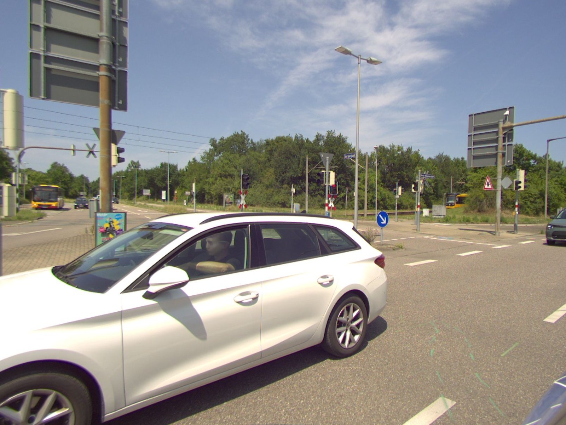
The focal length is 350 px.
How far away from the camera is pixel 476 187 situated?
48.8 metres

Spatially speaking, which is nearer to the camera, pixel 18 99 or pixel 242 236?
pixel 242 236

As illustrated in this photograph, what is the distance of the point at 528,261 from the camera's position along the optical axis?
9.63 metres

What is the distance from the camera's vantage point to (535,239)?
1612 cm

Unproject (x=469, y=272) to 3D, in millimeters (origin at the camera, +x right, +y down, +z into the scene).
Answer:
(4232, 1320, 7994)

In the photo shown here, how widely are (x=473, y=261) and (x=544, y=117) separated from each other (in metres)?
12.0

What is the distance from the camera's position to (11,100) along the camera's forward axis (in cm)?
544

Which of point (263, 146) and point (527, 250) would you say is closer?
point (527, 250)

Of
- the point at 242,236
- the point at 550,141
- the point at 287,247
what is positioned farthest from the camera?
the point at 550,141

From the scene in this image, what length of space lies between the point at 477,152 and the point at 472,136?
3.28ft

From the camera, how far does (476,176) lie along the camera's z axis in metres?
51.4

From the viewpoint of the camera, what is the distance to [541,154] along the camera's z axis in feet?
166

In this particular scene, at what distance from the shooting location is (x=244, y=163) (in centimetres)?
6586

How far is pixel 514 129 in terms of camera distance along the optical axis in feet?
60.4

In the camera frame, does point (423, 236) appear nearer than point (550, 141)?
Yes

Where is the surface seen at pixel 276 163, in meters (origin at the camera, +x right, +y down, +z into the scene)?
(-1.11, -8.40, 62.69)

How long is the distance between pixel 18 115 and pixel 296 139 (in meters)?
58.7

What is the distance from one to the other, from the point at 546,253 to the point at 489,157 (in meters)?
9.70

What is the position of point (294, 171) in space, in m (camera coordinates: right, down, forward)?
(1.84, -6.61, 58.67)

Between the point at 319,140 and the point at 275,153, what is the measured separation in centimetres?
887

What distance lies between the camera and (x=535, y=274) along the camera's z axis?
7.85 metres

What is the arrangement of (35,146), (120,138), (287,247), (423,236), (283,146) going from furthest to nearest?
(283,146) > (35,146) > (423,236) > (120,138) > (287,247)

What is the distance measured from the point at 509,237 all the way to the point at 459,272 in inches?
463
